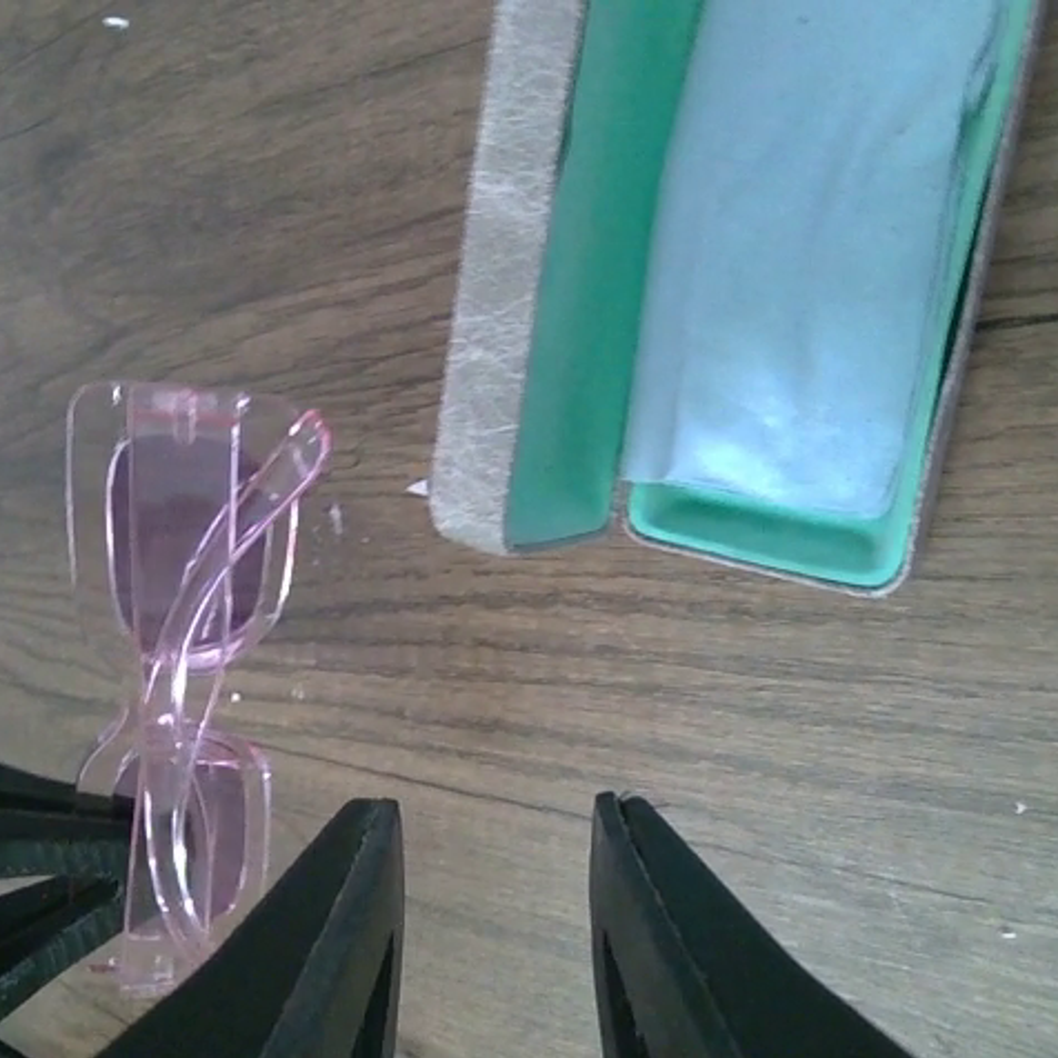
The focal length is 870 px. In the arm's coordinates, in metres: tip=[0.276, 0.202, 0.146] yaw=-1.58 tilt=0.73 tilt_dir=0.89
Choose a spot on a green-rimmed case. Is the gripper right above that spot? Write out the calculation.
Green-rimmed case: pixel (585, 78)
Spot straight below the gripper: (818, 678)
Offset right in the image ~ -0.018 m
Offset up in the image ~ 0.112 m
Image right, in the arm's axes = (cos(yaw), sin(yaw)) = (cos(-1.58), sin(-1.58)) = (-0.009, -1.000)
Image up, in the arm's axes = (-sin(yaw), cos(yaw)) = (1.000, -0.009)
Move = offset right * image right + offset up * image up = -0.018 * (-0.009, -1.000) + 0.112 * (1.000, -0.009) = (0.112, 0.017) m
New position = tip + move = (0.276, 0.202) + (0.112, 0.017) = (0.388, 0.219) m
Distance to move = sqrt(0.112**2 + 0.017**2) = 0.113 m
Lined up (within 0.02 m)? 0.113 >= 0.02, so no
